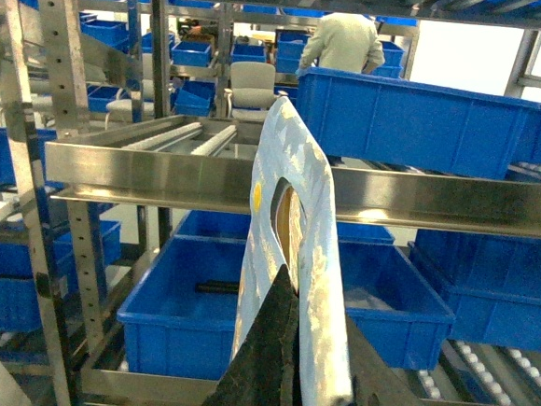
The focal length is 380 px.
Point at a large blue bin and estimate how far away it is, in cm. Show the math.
Pixel: (396, 121)
Edge pixels: (407, 164), (419, 84)
Apparent span = √((419 - 407)² + (164 - 84)²) = 81 px
Actual span ≈ 16.5 cm
Depth = focal length · actual span / apparent span = 380 · 16.5 / 81 = 77.4 cm
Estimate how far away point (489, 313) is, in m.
1.05
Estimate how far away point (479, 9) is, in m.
1.29
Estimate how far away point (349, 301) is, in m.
1.23
